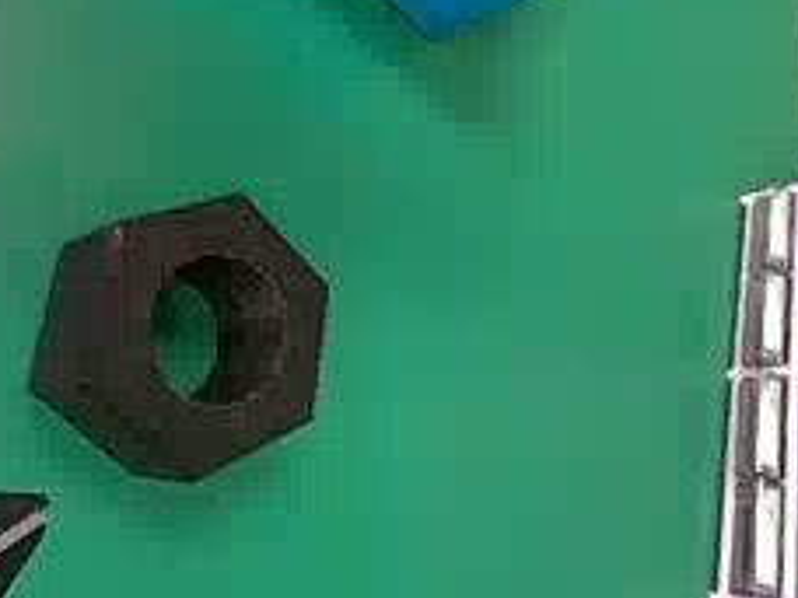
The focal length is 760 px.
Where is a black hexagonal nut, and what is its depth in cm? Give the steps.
Pixel: (208, 246)
Edges: (48, 321), (319, 350)
Size in pixels = √((319 − 48)² + (350 − 321)²) = 273 px
Actual size ≈ 9.1 cm
Depth = focal length × actual size ÷ size in pixels = 760 × 9.1 ÷ 273 = 25.3 cm
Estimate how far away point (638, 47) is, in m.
0.582
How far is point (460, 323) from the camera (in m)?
0.400
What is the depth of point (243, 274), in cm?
27.2
